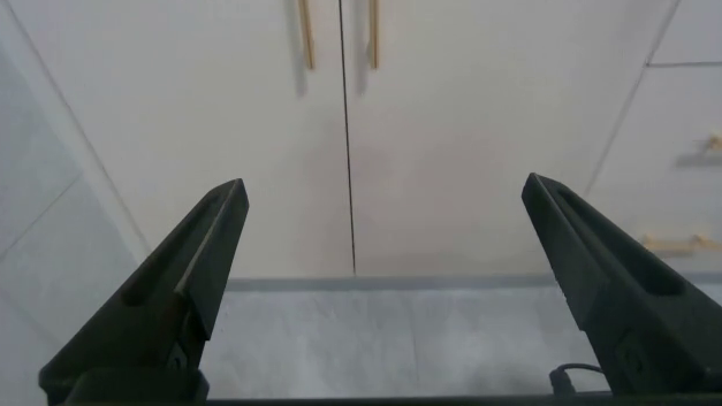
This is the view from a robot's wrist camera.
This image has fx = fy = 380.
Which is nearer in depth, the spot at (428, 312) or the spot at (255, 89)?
the spot at (255, 89)

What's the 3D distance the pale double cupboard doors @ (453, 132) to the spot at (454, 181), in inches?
around 4 inches

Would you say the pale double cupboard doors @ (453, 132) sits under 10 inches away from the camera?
no

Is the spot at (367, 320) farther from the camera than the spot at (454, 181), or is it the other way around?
the spot at (367, 320)

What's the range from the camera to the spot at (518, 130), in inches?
around 23 inches

